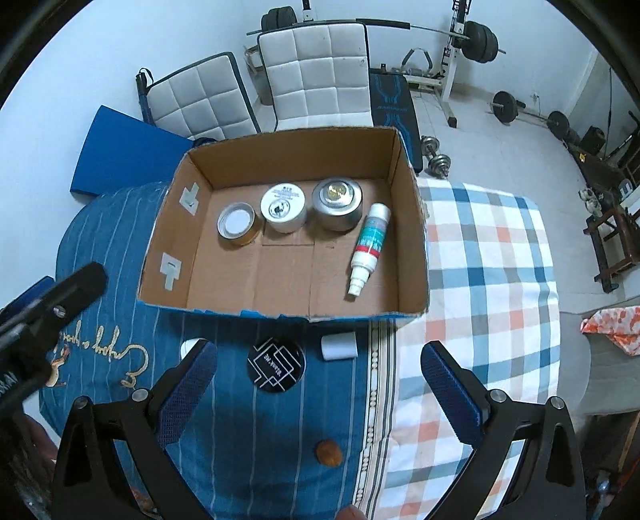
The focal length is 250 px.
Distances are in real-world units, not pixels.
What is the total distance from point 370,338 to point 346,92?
2.955 ft

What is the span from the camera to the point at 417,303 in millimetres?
223

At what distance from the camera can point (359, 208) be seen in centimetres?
29.2

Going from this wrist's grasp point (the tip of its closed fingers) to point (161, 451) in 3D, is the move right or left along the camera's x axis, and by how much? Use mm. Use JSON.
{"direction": "left", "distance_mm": 42}

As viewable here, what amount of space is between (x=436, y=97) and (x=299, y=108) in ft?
4.607

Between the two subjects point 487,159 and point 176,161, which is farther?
point 487,159

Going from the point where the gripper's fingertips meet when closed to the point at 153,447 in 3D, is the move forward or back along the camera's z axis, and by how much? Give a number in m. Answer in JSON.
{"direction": "back", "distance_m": 0.089}

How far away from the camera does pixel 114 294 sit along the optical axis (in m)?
0.342

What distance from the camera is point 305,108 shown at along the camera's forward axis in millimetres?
834

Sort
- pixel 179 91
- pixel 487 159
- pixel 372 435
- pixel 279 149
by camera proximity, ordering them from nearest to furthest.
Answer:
pixel 372 435
pixel 279 149
pixel 179 91
pixel 487 159

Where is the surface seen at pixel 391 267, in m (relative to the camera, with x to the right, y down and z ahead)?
(0.094, -0.003, 0.306)

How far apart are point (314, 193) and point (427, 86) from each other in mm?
2029

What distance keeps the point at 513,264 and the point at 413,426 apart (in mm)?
274

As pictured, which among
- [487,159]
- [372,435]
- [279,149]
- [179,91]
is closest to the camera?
[372,435]

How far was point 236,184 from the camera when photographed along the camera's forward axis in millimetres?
375

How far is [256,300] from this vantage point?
0.315m

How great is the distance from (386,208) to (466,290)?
0.512 feet

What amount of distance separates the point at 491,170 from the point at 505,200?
4.168ft

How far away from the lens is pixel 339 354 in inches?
10.65

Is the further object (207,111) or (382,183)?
(207,111)

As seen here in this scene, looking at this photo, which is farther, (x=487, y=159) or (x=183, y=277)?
(x=487, y=159)

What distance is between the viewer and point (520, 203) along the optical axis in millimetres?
318

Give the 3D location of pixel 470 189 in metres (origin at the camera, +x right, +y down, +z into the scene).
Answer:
(0.251, -0.134, 0.335)

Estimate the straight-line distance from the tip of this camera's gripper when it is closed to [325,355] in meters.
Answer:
0.157

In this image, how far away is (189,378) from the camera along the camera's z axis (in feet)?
0.245

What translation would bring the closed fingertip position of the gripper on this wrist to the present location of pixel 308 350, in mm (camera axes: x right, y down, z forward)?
(-14, 62, 160)

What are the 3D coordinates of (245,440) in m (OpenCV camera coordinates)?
(-0.097, 0.224, 0.257)
